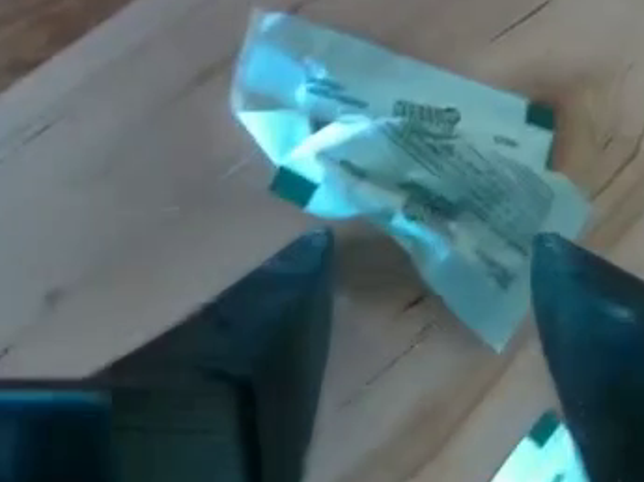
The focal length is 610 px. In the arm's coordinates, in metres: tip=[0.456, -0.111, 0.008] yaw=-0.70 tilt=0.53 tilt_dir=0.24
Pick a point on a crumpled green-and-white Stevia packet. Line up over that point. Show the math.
Crumpled green-and-white Stevia packet: at (409, 172)
Spot straight below the gripper: (441, 264)
Gap right in the image ≈ -0.009 m
Gap up in the image ≈ 0.016 m
Image right, in the arm's axes = (cos(yaw), sin(yaw)) = (cos(-0.70), sin(-0.70)) = (0.765, -0.644)
Image up, in the arm's axes = (-sin(yaw), cos(yaw)) = (0.644, 0.765)
Move = gap right · image right + gap up · image up = -0.009 · (0.765, -0.644) + 0.016 · (0.644, 0.765) = (0.003, 0.018) m
Target = tip + move = (0.456, -0.111) + (0.003, 0.018) = (0.459, -0.093) m
Length of the move = √(0.003² + 0.018²) = 0.018 m
Lined up before moving (within 0.02 m)? 0.018 < 0.02, so yes
